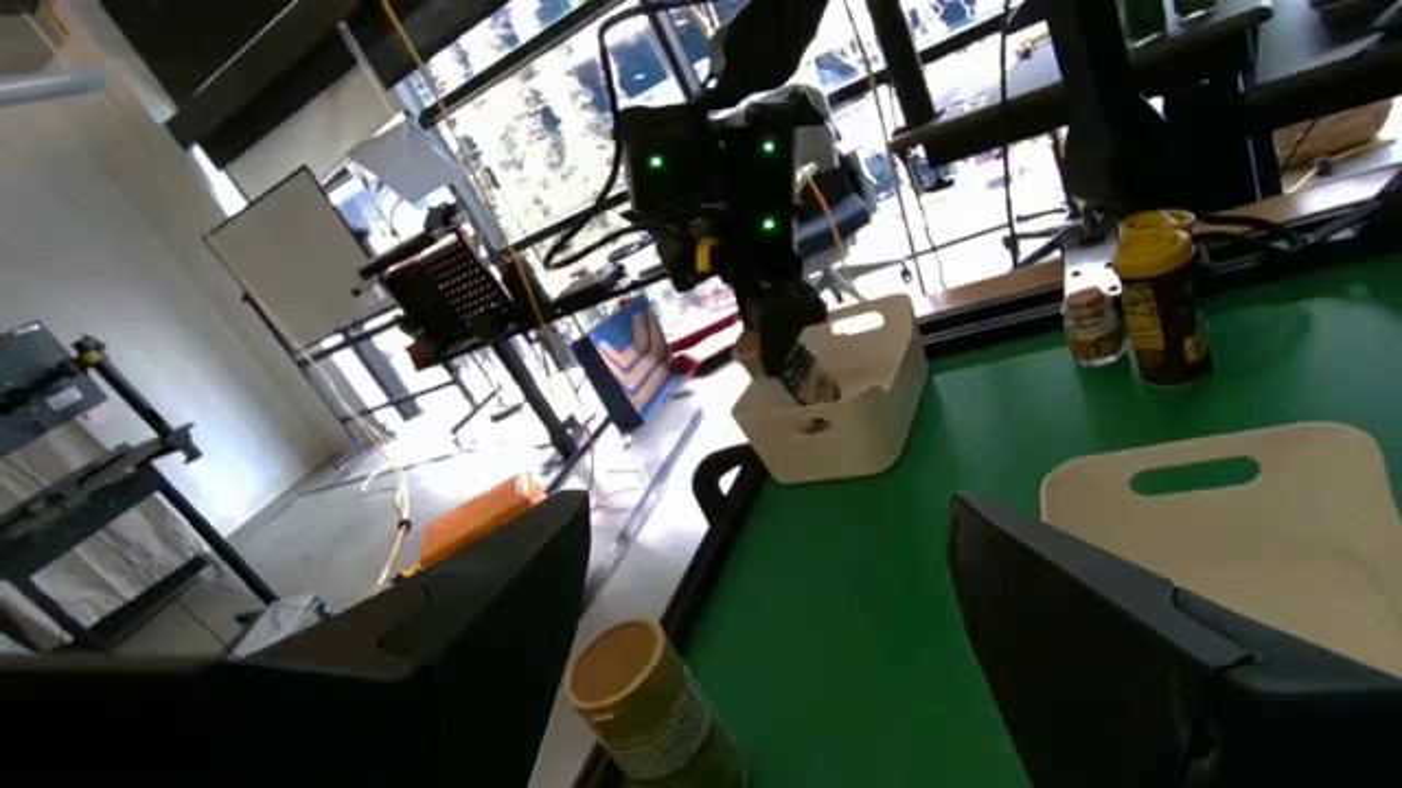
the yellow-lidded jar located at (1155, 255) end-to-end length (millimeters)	117
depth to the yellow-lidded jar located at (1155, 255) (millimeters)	488
